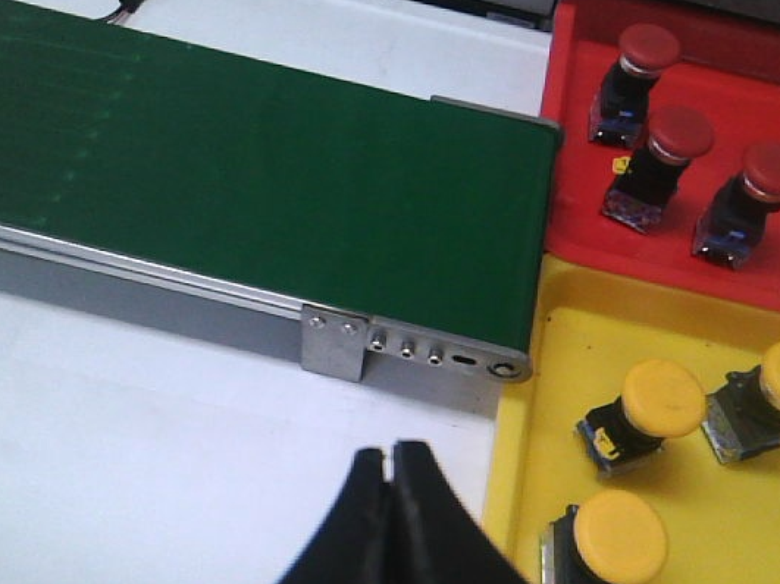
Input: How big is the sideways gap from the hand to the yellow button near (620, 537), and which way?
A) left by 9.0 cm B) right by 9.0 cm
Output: B
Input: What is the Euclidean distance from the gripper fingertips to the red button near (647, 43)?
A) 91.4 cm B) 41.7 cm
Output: B
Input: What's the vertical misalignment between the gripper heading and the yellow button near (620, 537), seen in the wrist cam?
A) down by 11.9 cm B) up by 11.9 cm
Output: A
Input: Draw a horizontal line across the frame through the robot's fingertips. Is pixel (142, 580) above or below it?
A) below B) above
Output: A
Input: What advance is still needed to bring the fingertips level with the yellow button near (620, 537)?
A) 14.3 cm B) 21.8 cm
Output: A
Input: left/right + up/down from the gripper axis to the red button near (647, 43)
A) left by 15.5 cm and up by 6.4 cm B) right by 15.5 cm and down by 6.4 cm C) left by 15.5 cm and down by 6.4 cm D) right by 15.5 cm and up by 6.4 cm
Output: D
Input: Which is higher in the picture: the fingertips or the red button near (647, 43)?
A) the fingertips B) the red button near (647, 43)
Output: B
